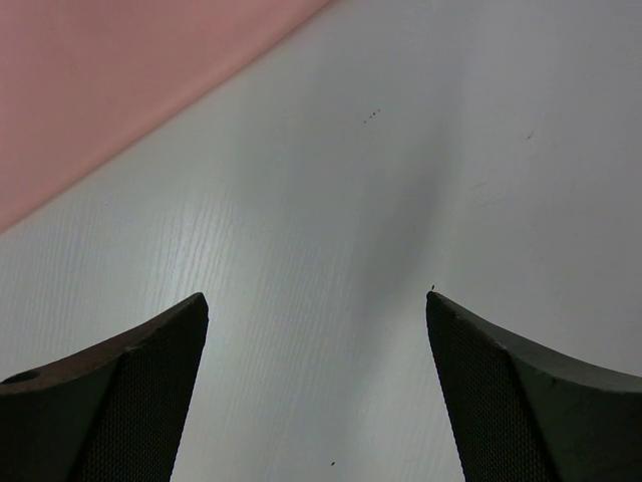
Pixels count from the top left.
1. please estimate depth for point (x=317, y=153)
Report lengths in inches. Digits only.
11
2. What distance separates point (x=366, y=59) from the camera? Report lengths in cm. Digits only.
26
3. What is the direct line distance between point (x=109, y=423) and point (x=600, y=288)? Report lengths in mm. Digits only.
291
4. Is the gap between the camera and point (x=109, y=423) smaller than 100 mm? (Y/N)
Y.
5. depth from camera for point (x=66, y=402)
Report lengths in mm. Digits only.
67
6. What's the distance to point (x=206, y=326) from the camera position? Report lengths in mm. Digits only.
150
